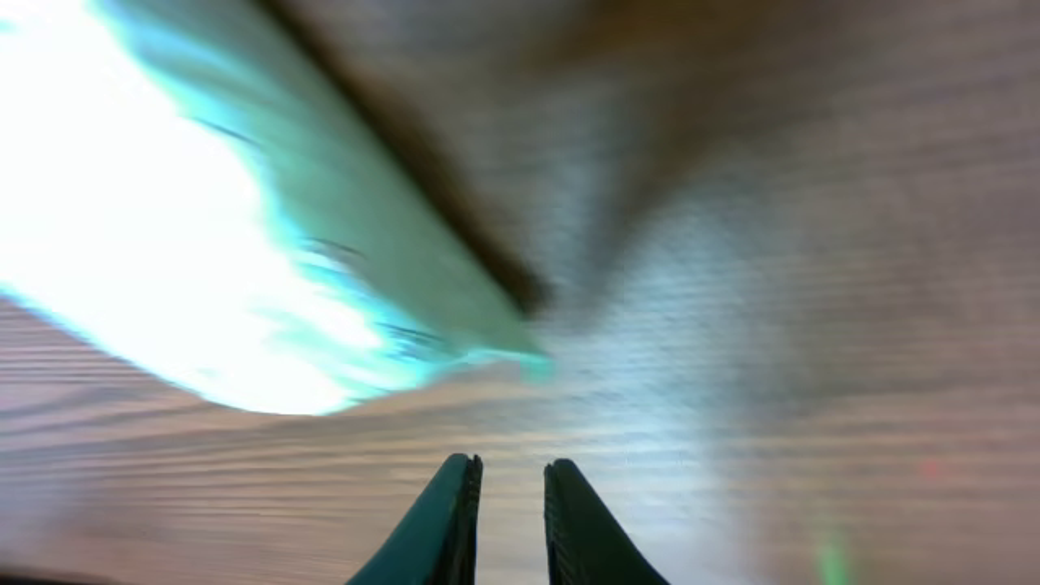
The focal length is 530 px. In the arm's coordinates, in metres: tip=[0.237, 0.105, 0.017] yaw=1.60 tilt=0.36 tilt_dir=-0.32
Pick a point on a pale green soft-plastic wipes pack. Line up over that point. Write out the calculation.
Pale green soft-plastic wipes pack: pixel (225, 238)
Going straight down, the gripper lands at: (531, 365)
Gap right in the picture ≈ -0.043 m
Gap up in the picture ≈ 0.044 m
Picture right, in the arm's axes = (cos(yaw), sin(yaw)) = (cos(1.60), sin(1.60)) = (-0.029, 1.000)
Picture up, in the arm's axes = (-sin(yaw), cos(yaw)) = (-1.000, -0.029)
Move = gap right * picture right + gap up * picture up = -0.043 * (-0.029, 1.000) + 0.044 * (-1.000, -0.029) = (-0.043, -0.044) m
Goal = tip + move = (0.237, 0.105) + (-0.043, -0.044) = (0.194, 0.061) m
Distance to move = sqrt((-0.043)^2 + (-0.044)^2) = 0.062 m
Lined up before the move (within 0.02 m)? 0.062 >= 0.02, so no
